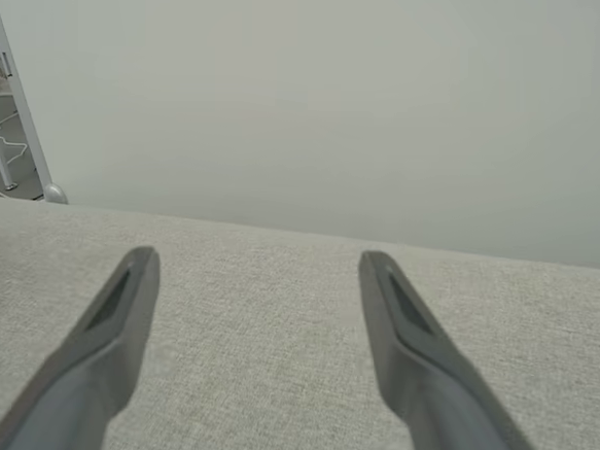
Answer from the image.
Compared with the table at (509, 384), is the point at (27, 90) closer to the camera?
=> No.
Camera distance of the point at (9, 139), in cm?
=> 184.4
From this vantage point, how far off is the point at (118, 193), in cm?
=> 73.9
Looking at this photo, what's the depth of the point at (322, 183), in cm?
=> 60.3
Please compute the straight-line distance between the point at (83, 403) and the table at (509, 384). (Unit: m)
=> 0.220
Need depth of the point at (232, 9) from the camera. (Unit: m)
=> 0.537
